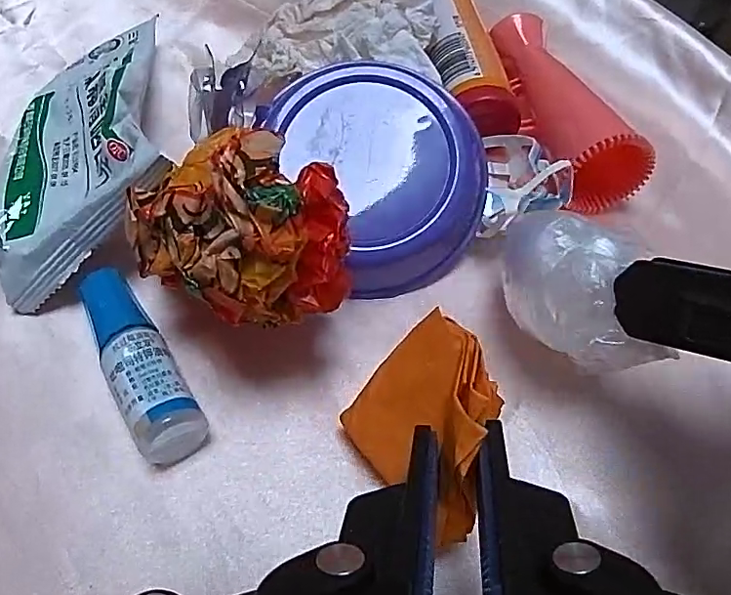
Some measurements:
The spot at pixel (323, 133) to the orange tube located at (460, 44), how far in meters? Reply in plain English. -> Going straight from the spot at pixel (323, 133) to the orange tube located at (460, 44) covers 0.08 meters.
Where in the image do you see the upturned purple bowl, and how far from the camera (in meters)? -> (377, 171), 0.17 meters
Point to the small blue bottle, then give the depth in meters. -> (147, 366), 0.15 meters
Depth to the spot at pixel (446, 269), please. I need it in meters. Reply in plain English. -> The distance from the camera to the spot at pixel (446, 269) is 0.19 meters.
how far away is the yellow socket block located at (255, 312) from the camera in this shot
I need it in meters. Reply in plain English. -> This photo doesn't show any yellow socket block.
